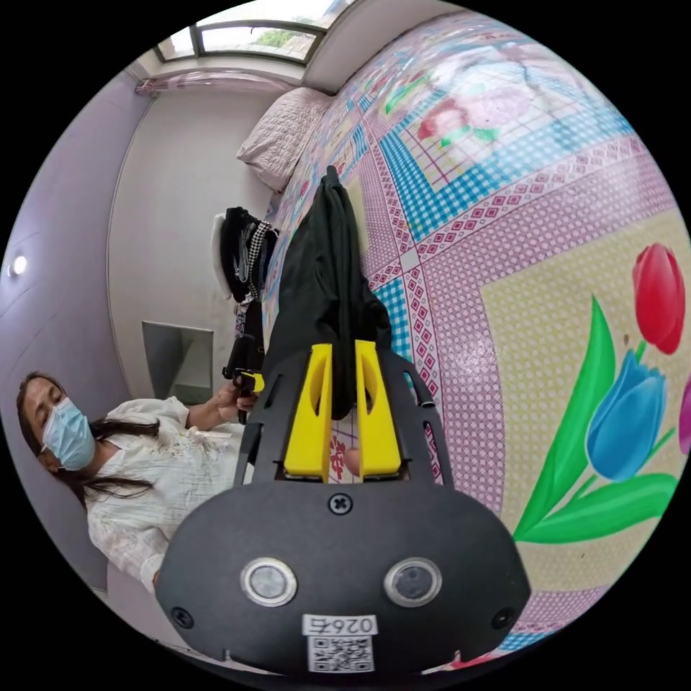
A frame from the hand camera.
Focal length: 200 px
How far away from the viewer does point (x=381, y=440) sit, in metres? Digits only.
0.068
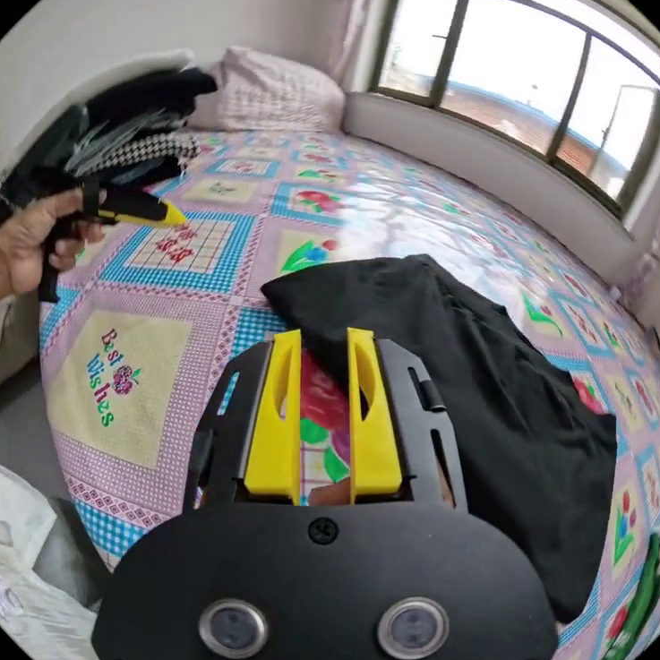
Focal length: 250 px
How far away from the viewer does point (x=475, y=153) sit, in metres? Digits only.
1.297
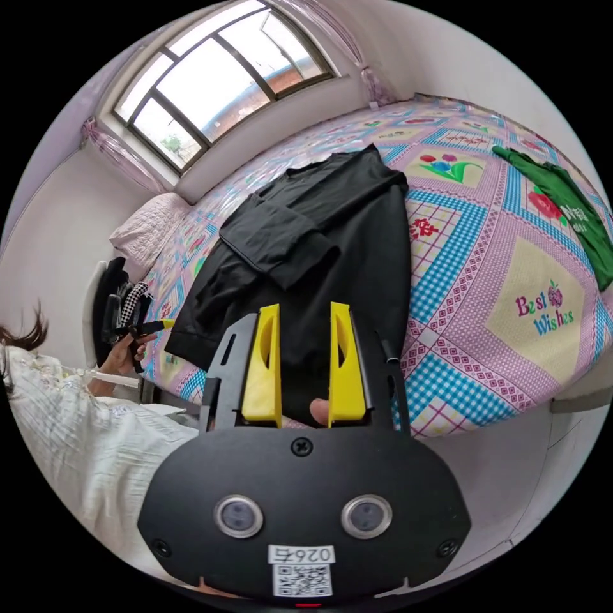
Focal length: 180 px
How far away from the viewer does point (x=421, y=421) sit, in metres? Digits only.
0.146
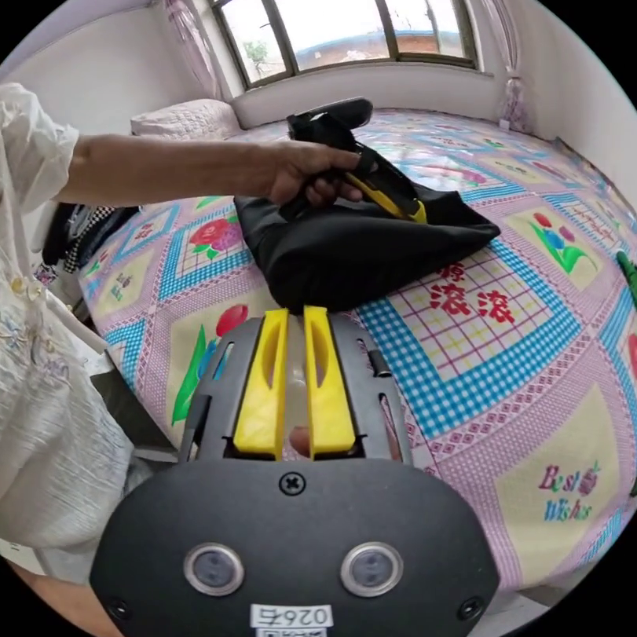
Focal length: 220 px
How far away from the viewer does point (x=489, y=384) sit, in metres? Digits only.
0.163
